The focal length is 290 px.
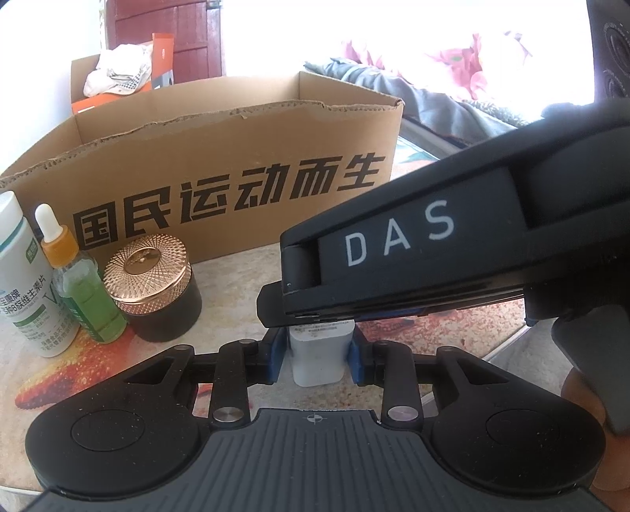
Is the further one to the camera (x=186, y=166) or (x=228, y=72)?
(x=228, y=72)

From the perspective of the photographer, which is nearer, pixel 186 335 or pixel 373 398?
pixel 373 398

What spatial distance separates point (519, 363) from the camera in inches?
6.08

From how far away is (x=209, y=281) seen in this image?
0.654 ft

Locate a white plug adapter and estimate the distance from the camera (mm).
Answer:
[319,357], 118 mm

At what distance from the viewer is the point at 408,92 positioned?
1.850 ft

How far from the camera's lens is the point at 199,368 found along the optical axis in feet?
0.295

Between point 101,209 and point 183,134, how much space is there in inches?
2.79

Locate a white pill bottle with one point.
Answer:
(23, 284)

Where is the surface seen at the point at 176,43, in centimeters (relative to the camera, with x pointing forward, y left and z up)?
(133.8, 88.3, 137.6)

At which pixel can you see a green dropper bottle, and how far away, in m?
(85, 292), 0.126 m

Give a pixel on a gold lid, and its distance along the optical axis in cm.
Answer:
(158, 292), 13.6 cm

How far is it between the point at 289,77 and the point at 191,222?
256 millimetres

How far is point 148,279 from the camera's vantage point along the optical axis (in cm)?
13.9

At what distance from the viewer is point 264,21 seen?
1.420 meters

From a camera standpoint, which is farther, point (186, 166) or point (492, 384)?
point (186, 166)

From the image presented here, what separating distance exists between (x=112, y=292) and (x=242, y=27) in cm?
200.6

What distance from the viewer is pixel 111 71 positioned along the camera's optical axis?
0.848 m

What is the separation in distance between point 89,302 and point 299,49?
207.9 cm

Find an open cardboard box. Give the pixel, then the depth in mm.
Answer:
(221, 172), 172 mm

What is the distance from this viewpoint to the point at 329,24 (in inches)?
60.59

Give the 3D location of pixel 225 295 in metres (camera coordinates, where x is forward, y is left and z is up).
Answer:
(0.191, 0.061, -0.023)
